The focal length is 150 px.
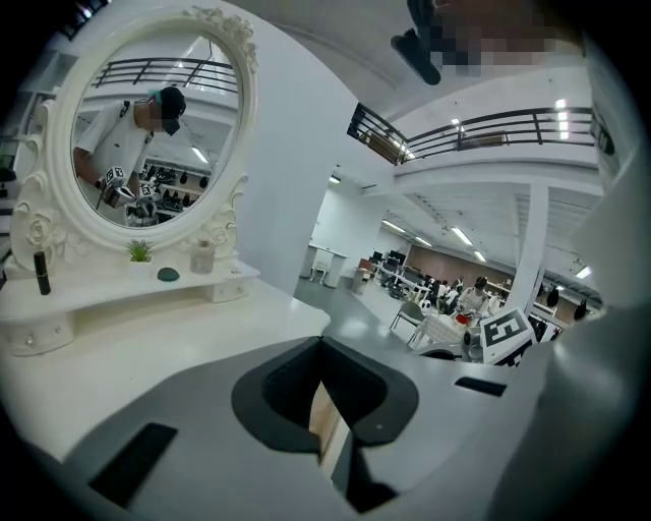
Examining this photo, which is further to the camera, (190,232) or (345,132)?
(345,132)

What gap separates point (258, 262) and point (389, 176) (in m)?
2.947

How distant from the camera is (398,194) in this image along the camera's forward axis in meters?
3.136

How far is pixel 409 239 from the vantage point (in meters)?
4.564

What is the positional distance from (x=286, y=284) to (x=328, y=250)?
2272 mm

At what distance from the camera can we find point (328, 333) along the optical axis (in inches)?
68.04

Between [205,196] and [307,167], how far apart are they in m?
0.582

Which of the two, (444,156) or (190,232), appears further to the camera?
(444,156)

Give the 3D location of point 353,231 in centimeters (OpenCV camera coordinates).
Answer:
(77.8, -76.5, 389.5)

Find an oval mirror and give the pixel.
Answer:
(153, 132)

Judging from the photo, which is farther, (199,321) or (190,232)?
(190,232)

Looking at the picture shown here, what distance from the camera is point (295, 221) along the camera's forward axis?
84.7 centimetres

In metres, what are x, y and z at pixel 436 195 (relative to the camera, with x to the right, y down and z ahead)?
(2.349, -1.351, 2.625)

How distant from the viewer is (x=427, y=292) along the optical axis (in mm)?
4539

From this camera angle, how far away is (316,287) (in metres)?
3.044

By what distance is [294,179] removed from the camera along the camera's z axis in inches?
30.15

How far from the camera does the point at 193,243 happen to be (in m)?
0.362

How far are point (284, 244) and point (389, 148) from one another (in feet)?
10.592
